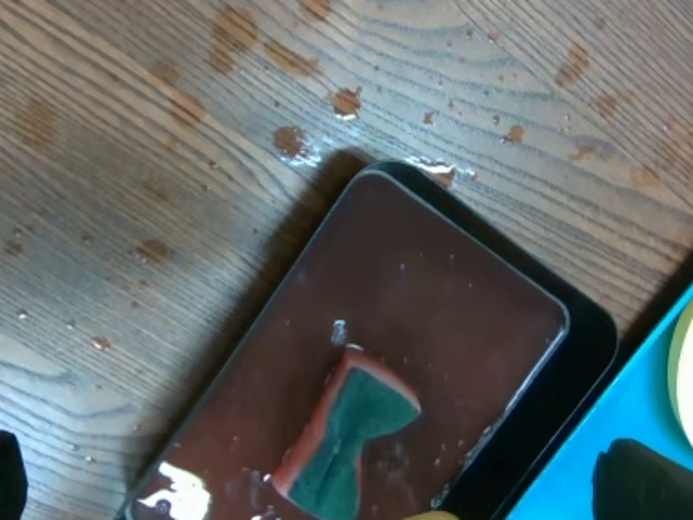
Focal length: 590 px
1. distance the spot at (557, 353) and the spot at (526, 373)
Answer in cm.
~2.3 cm.
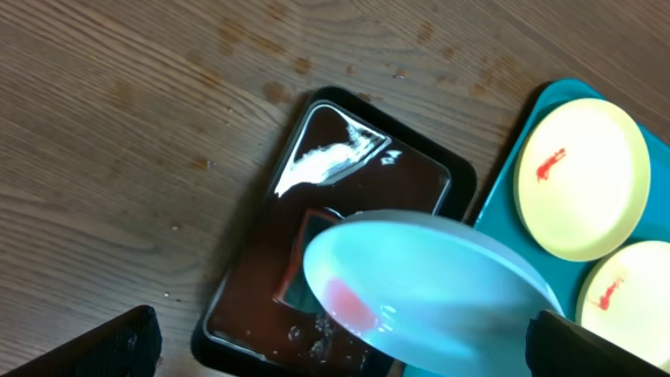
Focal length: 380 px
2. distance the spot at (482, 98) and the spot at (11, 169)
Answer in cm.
~44.4 cm.
